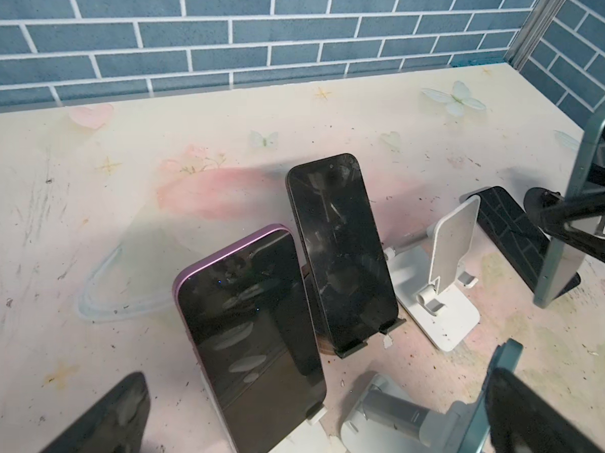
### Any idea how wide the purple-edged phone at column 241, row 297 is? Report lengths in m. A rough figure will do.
0.07 m

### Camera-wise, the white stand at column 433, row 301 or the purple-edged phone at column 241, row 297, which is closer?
the purple-edged phone

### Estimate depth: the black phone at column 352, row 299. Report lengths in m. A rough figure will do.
0.29 m

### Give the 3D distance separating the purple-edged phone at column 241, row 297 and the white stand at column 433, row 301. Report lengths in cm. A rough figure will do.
24 cm

